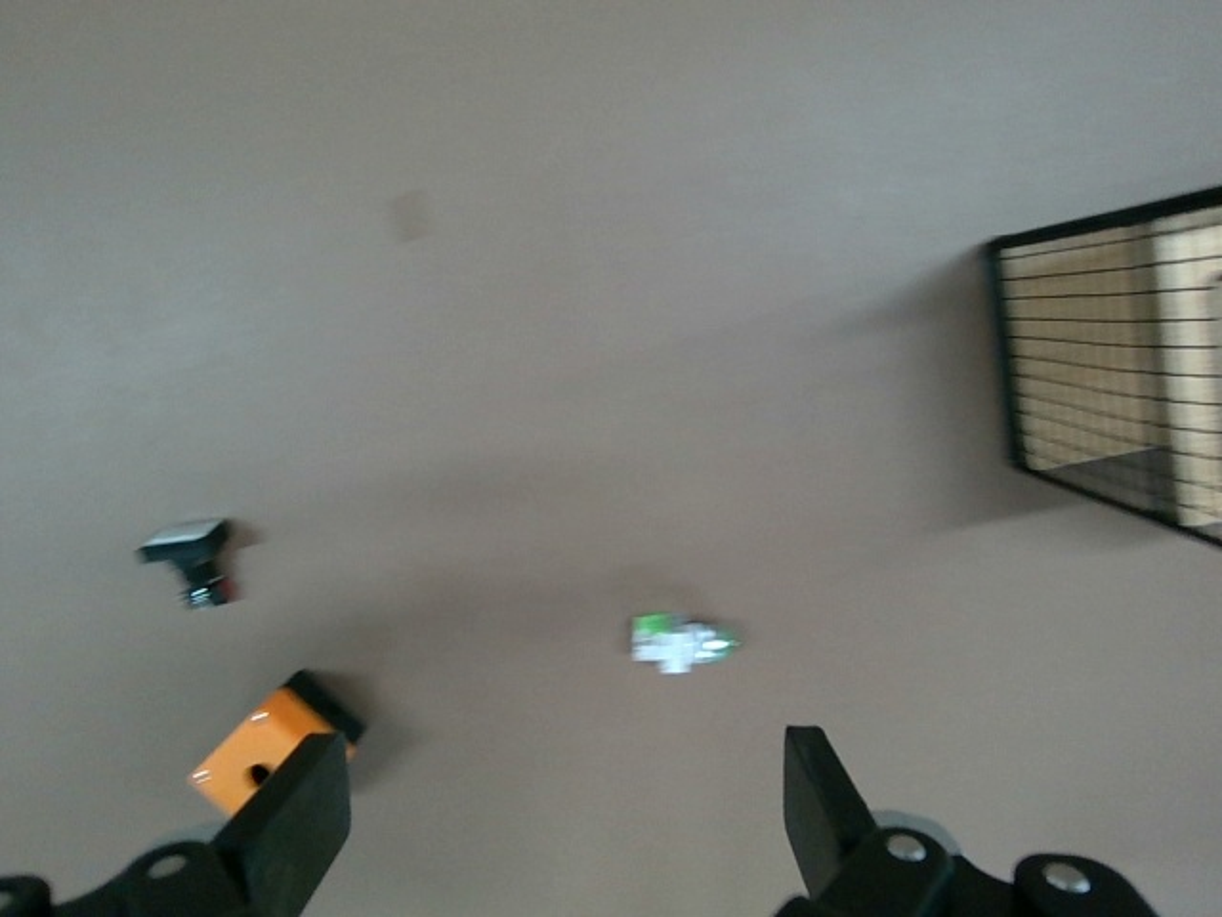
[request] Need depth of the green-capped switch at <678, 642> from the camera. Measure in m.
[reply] 0.513 metres
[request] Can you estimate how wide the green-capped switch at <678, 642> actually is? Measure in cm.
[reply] 4.1 centimetres
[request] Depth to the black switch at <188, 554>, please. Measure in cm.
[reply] 50.8 centimetres
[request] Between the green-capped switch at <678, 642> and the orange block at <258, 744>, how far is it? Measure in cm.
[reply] 29.6 centimetres
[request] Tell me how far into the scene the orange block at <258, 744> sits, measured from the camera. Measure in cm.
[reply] 50.3 centimetres
